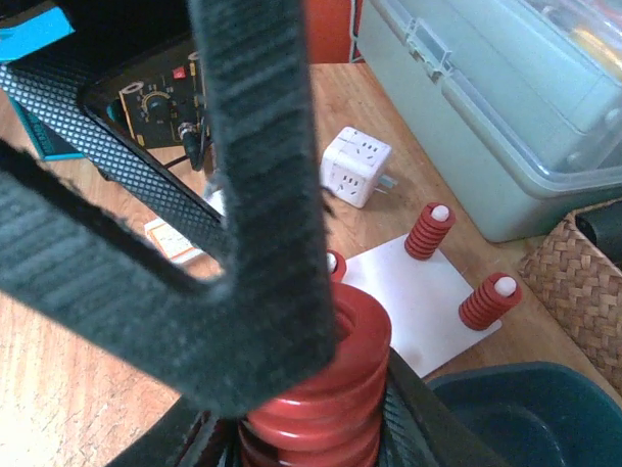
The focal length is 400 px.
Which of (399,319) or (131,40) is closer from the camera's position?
(131,40)

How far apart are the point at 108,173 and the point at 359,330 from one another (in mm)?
73

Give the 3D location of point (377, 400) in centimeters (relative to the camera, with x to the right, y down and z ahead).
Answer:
(1.2, 2.9, 6.9)

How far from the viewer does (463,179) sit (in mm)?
435

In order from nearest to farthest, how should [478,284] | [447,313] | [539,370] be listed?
[539,370] < [447,313] < [478,284]

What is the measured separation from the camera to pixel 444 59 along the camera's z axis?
0.422m

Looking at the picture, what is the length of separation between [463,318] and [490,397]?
6.7 cm

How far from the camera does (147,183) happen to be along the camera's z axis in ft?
0.323

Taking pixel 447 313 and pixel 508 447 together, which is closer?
pixel 508 447

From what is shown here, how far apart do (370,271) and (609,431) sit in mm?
205

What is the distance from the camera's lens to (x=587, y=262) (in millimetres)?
338

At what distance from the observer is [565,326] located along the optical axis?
36.9 cm

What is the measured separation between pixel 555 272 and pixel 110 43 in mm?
395

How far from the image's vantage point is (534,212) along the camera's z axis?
14.59 inches

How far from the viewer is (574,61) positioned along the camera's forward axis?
30.8 centimetres

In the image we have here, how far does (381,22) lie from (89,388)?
532 mm

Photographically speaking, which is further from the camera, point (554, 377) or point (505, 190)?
point (505, 190)

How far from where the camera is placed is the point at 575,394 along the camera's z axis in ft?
0.945

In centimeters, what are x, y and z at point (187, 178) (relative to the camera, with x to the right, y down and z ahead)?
(-13.2, -5.9, 42.1)

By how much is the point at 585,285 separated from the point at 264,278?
391mm

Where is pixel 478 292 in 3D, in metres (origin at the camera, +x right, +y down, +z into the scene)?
(0.139, 0.049, 0.329)

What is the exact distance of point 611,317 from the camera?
0.329 metres

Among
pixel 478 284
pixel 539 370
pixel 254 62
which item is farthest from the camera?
pixel 478 284
